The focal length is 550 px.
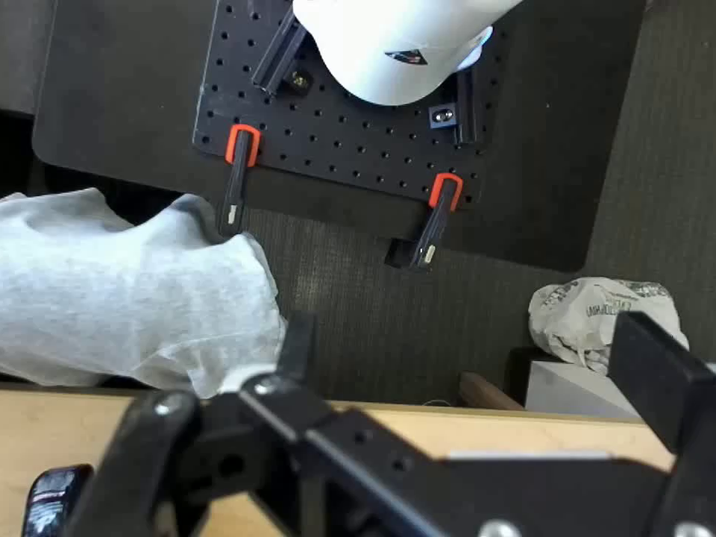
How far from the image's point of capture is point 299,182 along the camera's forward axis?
22.39 inches

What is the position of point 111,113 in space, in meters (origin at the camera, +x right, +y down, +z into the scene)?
(-0.236, -0.148, 0.525)

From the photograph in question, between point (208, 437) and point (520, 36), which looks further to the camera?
point (520, 36)

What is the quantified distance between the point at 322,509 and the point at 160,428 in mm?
33

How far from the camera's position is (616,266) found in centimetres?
155.8

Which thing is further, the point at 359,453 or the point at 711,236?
the point at 711,236

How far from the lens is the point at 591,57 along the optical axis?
0.620m

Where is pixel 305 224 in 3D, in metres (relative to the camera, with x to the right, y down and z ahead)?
(-0.133, -0.110, 1.383)

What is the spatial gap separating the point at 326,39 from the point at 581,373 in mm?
1150

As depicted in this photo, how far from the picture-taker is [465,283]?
148.0cm

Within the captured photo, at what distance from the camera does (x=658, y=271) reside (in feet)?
5.203

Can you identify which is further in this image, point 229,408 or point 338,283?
point 338,283

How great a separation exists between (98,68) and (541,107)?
1.513 feet

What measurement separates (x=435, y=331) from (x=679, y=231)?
30.83 inches

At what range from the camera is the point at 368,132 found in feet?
1.864

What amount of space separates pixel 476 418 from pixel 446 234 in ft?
0.687

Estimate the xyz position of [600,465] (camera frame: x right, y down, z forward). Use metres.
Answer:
(0.042, 0.034, 0.094)

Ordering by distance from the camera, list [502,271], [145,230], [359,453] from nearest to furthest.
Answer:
[359,453] → [145,230] → [502,271]

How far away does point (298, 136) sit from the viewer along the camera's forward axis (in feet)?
1.820

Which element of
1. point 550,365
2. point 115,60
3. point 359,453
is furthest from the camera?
point 550,365

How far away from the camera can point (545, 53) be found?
60.7 centimetres

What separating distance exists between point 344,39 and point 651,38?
4.630 feet

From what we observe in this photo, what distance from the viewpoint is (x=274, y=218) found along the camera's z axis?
53.79 inches
